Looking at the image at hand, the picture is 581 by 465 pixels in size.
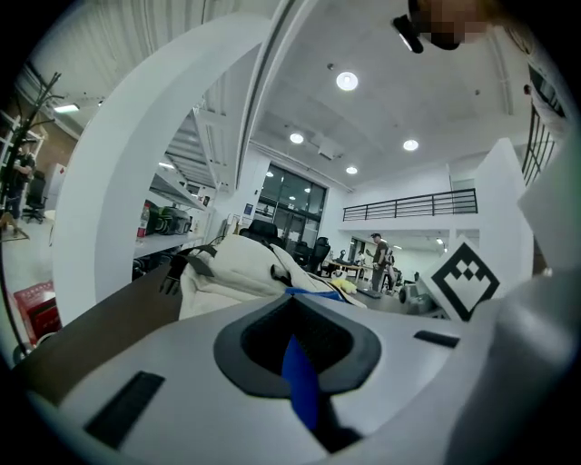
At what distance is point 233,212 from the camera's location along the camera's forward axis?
17.708 feet

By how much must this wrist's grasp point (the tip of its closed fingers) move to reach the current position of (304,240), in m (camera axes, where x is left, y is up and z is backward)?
(-0.715, -0.540, -6.884)

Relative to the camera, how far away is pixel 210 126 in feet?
6.450

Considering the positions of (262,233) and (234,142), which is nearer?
(262,233)

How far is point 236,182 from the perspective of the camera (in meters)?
4.355

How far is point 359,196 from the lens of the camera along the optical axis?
6.886 metres

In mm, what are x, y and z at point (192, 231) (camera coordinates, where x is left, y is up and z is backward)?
(1571, -40, -1937)

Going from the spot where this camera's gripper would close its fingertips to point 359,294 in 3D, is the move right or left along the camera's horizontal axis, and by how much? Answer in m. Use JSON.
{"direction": "right", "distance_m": 0.384}

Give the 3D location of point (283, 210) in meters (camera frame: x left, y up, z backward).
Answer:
(0.332, 0.900, -6.600)

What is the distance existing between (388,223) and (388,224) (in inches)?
1.66

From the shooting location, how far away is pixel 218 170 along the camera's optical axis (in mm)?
3816

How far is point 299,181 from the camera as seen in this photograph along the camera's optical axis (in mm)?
6944

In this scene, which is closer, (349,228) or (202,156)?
(202,156)

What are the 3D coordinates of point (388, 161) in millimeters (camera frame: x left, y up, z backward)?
(-4541, 3148, -5213)

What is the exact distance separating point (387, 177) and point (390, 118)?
9.691 feet

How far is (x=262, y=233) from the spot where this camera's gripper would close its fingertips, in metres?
1.529

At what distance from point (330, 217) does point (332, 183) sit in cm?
194.6

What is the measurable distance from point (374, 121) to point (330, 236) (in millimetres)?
5572

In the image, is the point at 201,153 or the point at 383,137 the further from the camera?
the point at 383,137

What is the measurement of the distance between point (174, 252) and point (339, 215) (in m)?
7.414

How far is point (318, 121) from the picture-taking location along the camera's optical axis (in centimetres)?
463.1

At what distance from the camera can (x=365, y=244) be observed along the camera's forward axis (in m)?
7.054

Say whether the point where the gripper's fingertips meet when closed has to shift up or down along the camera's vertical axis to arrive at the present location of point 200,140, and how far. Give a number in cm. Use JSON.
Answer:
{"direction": "up", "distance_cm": 73.3}

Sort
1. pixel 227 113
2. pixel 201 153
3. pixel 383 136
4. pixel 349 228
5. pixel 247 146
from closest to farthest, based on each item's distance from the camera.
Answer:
pixel 201 153
pixel 227 113
pixel 247 146
pixel 383 136
pixel 349 228

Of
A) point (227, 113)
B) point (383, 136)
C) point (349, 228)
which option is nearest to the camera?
point (227, 113)

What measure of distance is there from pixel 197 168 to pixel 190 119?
970 mm

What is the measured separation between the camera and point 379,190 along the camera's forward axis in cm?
586.3
